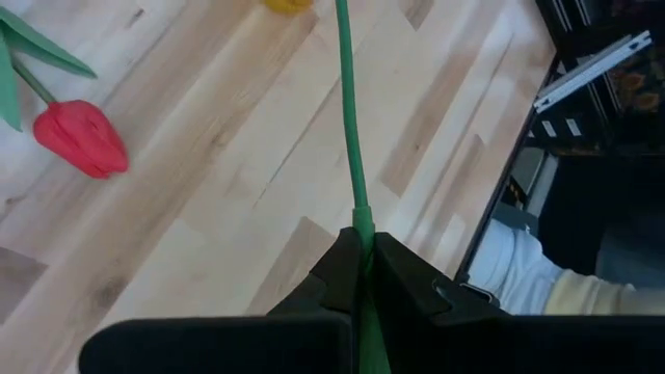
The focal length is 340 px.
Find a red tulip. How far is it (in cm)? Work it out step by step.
Location: (75, 131)
Edges: (69, 162), (102, 112)
Apparent span = √((102 − 69)² + (162 − 112)²) = 60 px
True span ≈ 3.3 cm
Depth = focal length × true span ÷ apparent span = 340 × 3.3 ÷ 60 = 18.7 cm
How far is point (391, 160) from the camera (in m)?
0.349
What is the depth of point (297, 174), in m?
0.291
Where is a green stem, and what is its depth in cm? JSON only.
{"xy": [22, 71], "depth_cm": 18.5}
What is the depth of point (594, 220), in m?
1.889
